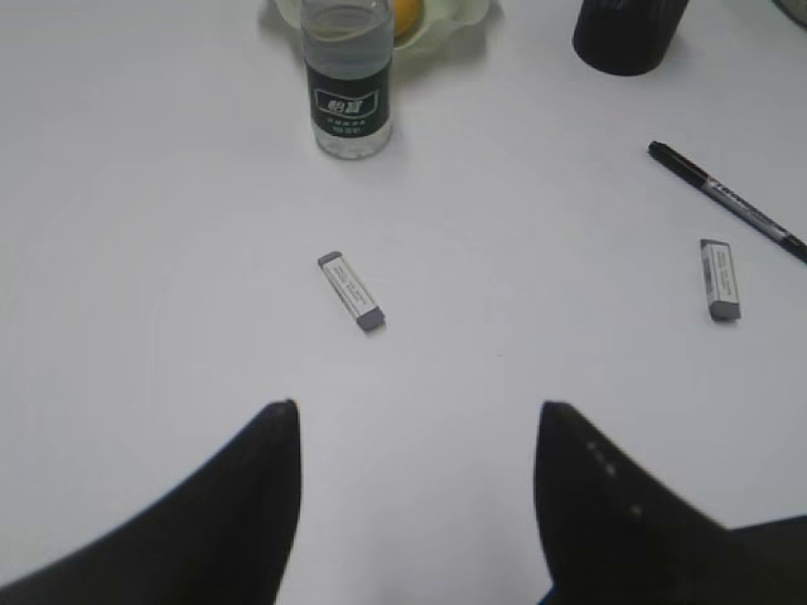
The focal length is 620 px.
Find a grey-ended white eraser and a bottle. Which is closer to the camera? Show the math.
Grey-ended white eraser: at (715, 252), depth ≈ 41.3 cm
Bottle: at (346, 32), depth ≈ 37.2 cm
Depths: 37.2 < 41.3
Answer: bottle
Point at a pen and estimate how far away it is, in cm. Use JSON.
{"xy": [662, 154], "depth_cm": 46.3}
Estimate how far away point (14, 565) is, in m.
0.309
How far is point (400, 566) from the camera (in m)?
0.315
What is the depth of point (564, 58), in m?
0.529
